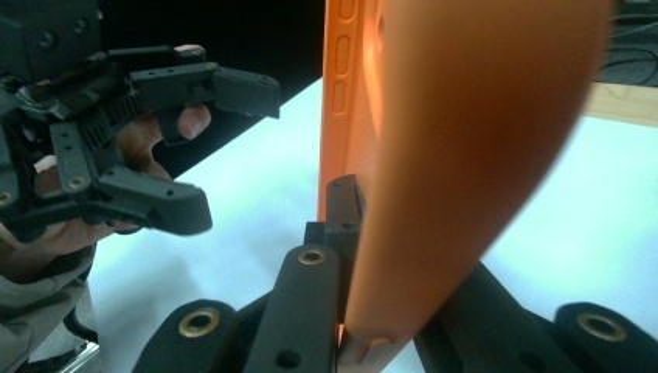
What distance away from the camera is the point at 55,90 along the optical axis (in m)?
0.162

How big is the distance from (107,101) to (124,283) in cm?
30.2

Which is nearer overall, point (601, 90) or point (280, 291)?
point (280, 291)

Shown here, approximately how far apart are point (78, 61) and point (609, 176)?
0.386 metres

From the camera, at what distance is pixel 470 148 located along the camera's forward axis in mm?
36

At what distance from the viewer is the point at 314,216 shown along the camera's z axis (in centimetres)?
36.7

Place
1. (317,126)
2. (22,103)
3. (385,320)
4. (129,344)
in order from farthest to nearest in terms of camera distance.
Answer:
(317,126) → (129,344) → (22,103) → (385,320)

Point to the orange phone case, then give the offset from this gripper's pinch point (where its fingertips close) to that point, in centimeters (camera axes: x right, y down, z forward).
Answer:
(466, 156), offset (0.6, -1.0, -7.6)

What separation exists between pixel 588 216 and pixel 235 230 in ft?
1.129

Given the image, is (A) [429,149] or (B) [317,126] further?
(B) [317,126]

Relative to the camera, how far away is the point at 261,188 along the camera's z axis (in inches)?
17.47

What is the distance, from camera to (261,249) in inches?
14.17

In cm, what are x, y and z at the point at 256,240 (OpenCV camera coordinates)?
(-7.9, 6.0, 37.3)

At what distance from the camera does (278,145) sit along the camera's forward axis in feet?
1.675

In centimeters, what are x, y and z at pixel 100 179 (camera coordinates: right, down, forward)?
(-9.4, -0.2, 13.7)

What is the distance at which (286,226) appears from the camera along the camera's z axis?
14.71 inches

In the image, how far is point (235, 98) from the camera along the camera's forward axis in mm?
194

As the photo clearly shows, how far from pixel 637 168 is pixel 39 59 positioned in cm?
41.2
